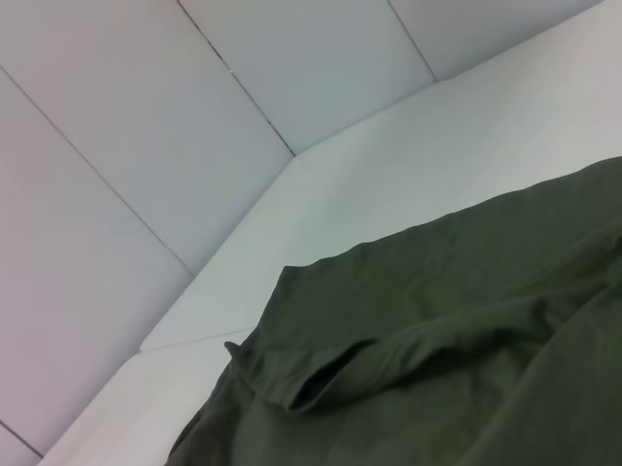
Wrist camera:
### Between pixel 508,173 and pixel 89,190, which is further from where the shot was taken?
Pixel 89,190 is the farther one.

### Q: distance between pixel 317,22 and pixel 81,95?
Close to 46.3cm.

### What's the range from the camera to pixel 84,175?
Somewhere near 103.2cm.

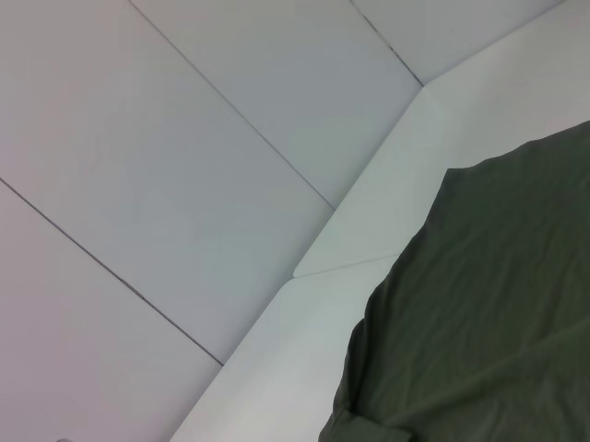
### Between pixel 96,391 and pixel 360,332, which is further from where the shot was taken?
Pixel 96,391 is the farther one.

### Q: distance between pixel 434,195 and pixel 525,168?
Close to 17.0cm.

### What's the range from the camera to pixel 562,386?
Somewhere near 40.1cm.

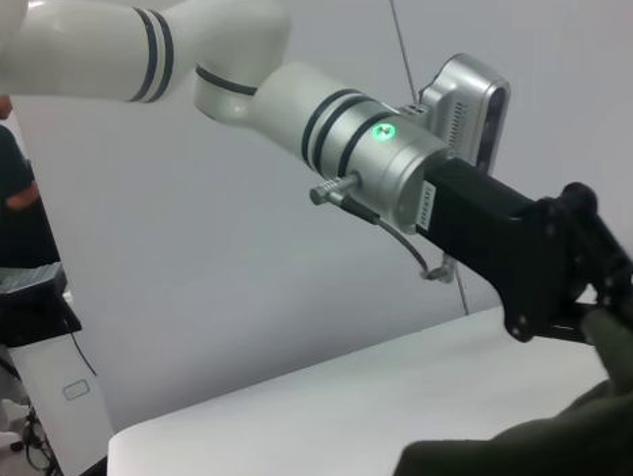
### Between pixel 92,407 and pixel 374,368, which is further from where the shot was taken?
Pixel 92,407 is the farther one.

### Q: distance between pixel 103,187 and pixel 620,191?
Close to 57.9cm.

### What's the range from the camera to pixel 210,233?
Somewhere near 86.2cm.

